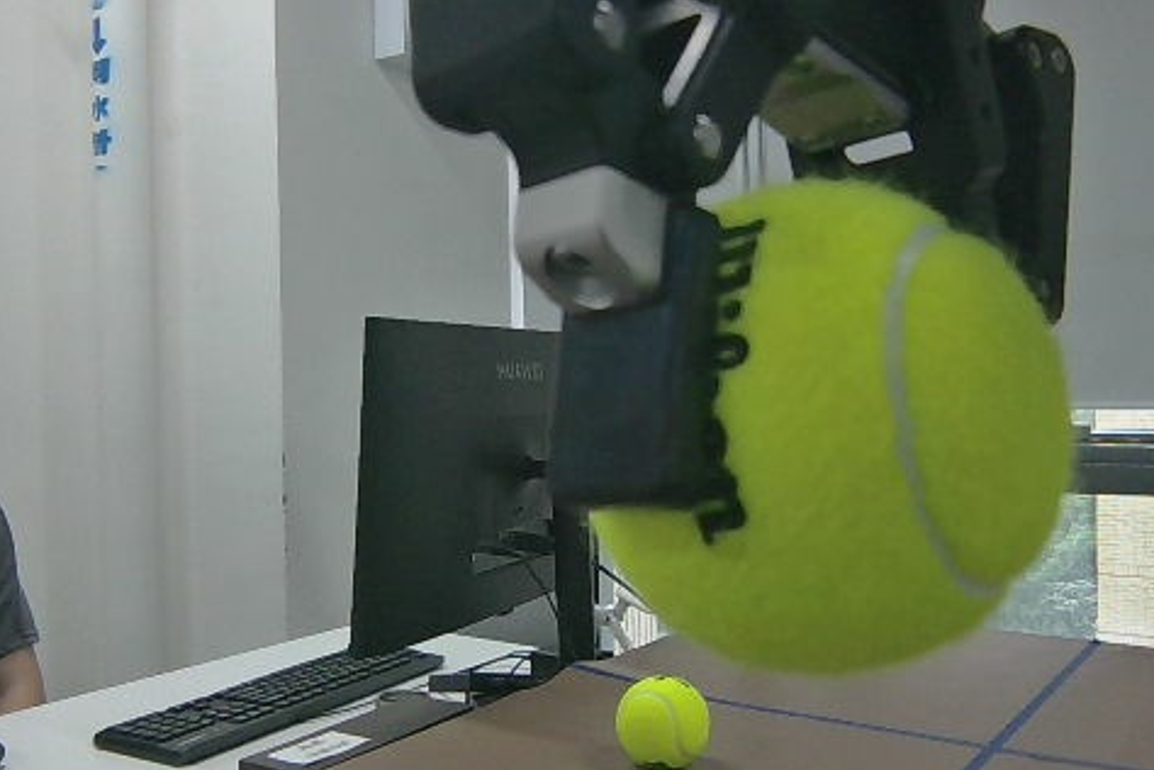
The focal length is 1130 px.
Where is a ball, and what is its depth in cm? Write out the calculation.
Pixel: (892, 383)
Endpoints: (764, 666), (943, 223)
Span in the image = sqrt((943 - 764)^2 + (666 - 223)^2) = 478 px
Physical span: about 6.9 cm
Depth = focal length * physical span / span in the image = 1130 * 6.9 / 478 = 16.3 cm
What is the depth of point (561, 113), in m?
0.147
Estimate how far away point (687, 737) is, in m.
0.815
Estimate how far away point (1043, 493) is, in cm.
16.2
